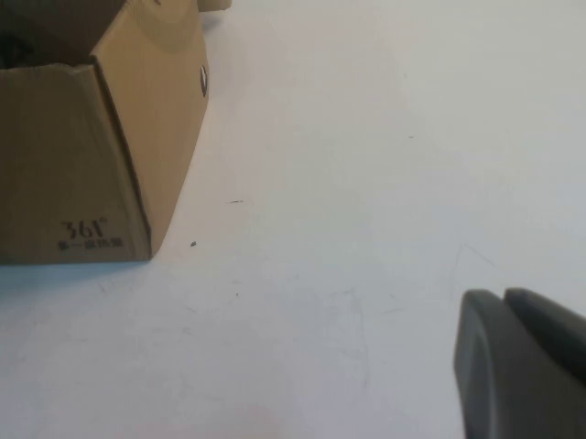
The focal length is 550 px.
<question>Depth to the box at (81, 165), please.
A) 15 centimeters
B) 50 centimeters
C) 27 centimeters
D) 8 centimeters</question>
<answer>C) 27 centimeters</answer>
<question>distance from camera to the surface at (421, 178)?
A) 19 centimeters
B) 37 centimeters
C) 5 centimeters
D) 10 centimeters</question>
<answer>B) 37 centimeters</answer>
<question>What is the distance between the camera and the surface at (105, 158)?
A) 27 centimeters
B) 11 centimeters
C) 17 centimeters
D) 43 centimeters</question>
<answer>A) 27 centimeters</answer>
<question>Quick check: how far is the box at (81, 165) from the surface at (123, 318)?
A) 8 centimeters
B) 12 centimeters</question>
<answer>A) 8 centimeters</answer>
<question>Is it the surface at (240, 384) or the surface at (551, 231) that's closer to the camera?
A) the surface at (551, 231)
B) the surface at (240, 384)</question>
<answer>B) the surface at (240, 384)</answer>
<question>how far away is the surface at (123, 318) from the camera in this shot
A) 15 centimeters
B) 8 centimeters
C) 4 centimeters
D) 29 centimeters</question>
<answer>D) 29 centimeters</answer>
